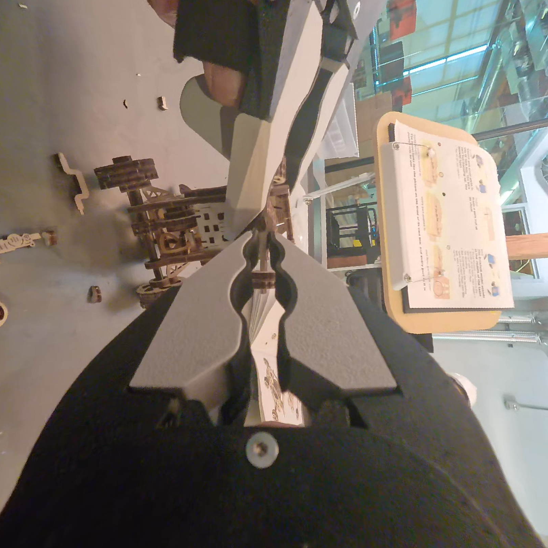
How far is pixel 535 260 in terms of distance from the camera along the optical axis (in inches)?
132.09

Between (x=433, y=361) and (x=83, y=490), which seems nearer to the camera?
(x=83, y=490)

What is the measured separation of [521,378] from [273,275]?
4.953 m

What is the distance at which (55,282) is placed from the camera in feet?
0.453

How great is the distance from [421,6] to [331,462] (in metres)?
6.440

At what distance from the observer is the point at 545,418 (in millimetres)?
3565

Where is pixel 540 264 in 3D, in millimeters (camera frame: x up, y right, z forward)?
(126, 3120, 3340)

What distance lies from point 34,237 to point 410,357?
16.4 centimetres

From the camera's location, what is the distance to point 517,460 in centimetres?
360.4

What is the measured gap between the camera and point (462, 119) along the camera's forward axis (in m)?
4.910

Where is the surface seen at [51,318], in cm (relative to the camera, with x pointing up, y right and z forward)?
(-2.2, -11.3, 13.6)

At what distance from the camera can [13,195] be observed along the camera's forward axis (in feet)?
0.401

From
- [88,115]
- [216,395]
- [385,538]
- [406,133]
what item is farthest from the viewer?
[406,133]

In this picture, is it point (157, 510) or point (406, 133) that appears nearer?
point (157, 510)

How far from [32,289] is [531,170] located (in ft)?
16.276

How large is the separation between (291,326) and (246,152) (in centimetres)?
7.7

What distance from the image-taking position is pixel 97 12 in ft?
0.534

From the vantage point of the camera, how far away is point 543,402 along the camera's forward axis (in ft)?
11.805

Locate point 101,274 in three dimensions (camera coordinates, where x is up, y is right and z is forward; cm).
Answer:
(0.1, -10.4, 16.2)

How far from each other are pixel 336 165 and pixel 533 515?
15.359 ft

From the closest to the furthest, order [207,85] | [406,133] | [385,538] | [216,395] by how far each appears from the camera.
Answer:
1. [385,538]
2. [216,395]
3. [207,85]
4. [406,133]

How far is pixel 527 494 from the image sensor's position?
3.524 meters
